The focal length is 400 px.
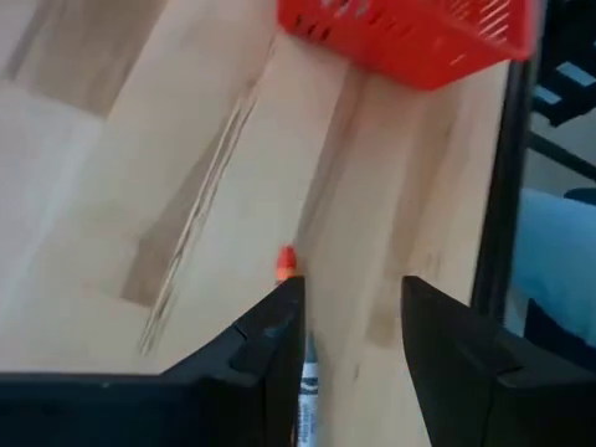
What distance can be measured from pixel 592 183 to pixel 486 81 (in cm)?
160.4

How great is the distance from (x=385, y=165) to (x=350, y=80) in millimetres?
47

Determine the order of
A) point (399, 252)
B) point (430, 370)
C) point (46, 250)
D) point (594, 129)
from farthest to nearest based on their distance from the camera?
point (594, 129)
point (399, 252)
point (46, 250)
point (430, 370)

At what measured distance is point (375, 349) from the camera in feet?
0.58

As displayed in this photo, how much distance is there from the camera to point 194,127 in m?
0.17

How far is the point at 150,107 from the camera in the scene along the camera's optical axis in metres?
0.17

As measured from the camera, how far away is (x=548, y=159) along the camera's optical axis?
1422 mm

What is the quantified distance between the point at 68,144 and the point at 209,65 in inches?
2.65

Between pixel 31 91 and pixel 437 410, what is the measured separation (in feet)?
0.58

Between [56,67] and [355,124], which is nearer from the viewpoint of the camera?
[56,67]

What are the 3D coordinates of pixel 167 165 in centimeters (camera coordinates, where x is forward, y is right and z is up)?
(16.8, -5.3, 2.4)

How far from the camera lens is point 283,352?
0.07 metres

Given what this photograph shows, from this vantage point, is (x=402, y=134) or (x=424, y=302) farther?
(x=402, y=134)

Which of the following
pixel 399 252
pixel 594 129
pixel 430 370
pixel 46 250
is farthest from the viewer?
pixel 594 129

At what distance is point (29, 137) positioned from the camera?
0.510 feet

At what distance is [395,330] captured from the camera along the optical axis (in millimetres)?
181

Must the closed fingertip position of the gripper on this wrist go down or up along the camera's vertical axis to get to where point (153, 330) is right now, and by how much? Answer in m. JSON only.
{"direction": "down", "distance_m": 0.020}

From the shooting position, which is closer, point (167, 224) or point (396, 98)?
point (167, 224)

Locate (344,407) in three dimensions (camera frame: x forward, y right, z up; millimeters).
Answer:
(167, 20, -77)

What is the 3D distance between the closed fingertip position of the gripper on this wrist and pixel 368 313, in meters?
0.07

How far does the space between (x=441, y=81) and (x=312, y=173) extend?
0.08 m

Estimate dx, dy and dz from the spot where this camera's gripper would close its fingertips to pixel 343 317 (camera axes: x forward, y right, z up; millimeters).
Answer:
(66, 4, -21)

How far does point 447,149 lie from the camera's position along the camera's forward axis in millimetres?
212

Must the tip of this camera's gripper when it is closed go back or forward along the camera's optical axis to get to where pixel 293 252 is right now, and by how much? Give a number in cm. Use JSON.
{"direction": "forward", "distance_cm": 6.4}

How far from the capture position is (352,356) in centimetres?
17.2

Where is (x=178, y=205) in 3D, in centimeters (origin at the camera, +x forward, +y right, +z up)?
(16.6, -4.8, 0.7)

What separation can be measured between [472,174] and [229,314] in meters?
0.15
